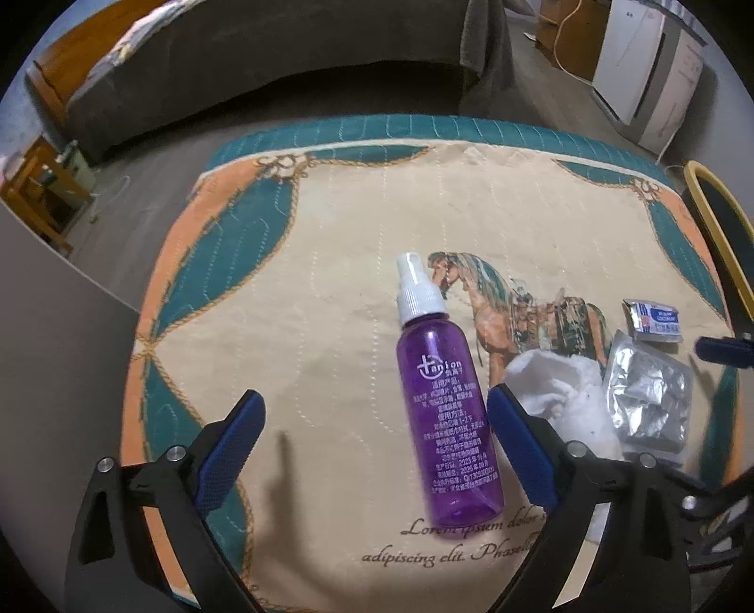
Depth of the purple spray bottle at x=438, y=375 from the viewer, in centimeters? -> Approx. 11.1 cm
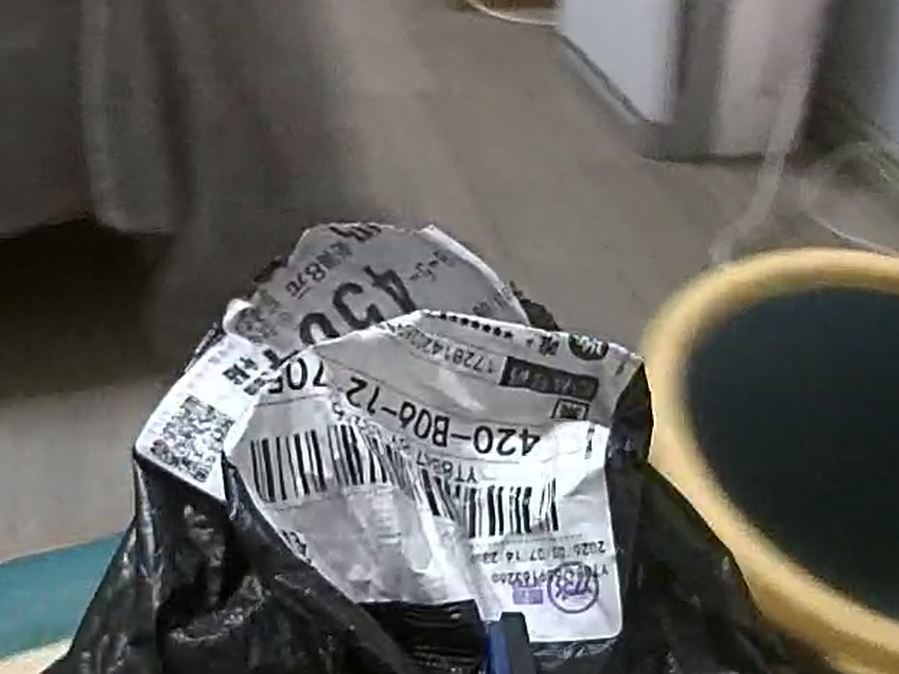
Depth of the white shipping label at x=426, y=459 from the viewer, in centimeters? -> Approx. 13.5 cm
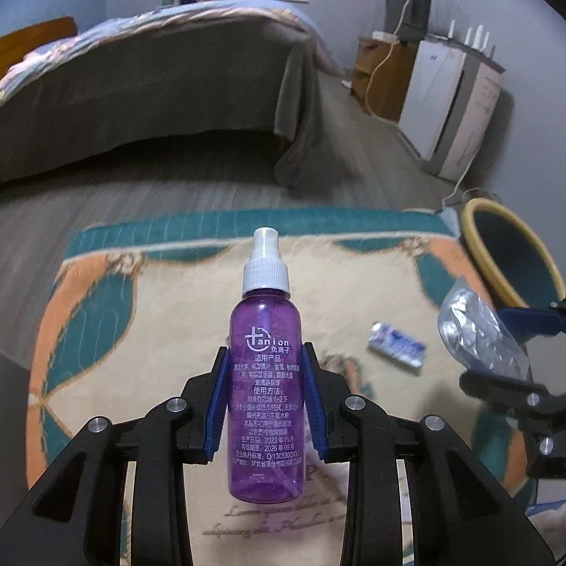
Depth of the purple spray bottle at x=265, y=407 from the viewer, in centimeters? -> Approx. 9.1 cm
